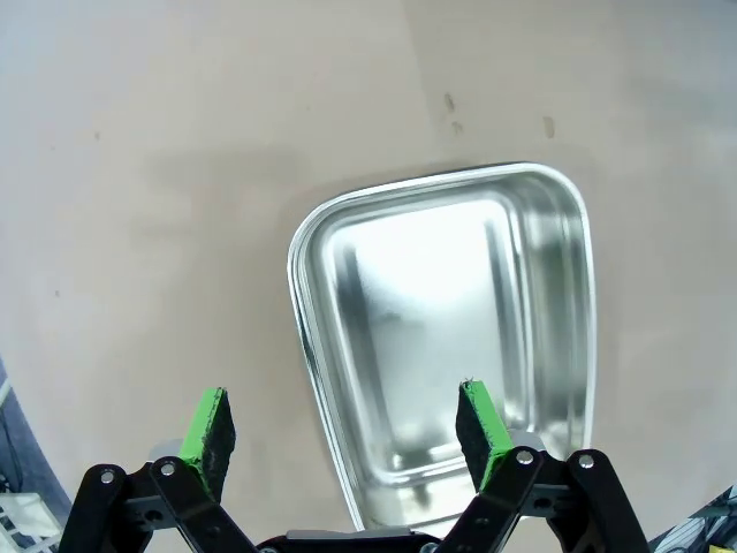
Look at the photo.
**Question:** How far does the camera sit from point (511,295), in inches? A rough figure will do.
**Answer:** 9 in

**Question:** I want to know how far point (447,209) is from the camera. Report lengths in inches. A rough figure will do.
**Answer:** 8 in

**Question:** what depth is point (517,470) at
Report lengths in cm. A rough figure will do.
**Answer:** 9 cm

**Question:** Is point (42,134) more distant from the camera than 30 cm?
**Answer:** No

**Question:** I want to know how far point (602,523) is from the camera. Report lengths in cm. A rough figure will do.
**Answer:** 7 cm

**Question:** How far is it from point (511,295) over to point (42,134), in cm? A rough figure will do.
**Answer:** 28 cm

